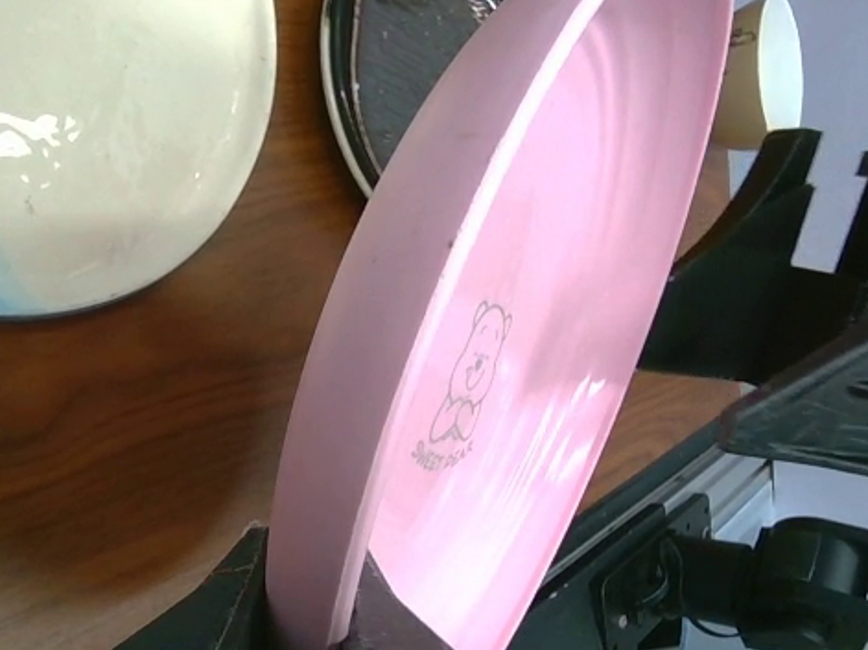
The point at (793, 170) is 16.0 cm above the table.
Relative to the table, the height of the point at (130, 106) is 2.5 cm.
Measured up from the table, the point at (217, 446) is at 0.0 cm.
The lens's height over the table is 24.0 cm.
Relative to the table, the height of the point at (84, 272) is 2.7 cm.
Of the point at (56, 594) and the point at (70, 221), the point at (56, 594) is lower.
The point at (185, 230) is 2.7 cm above the table.
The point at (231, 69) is 2.5 cm above the table.
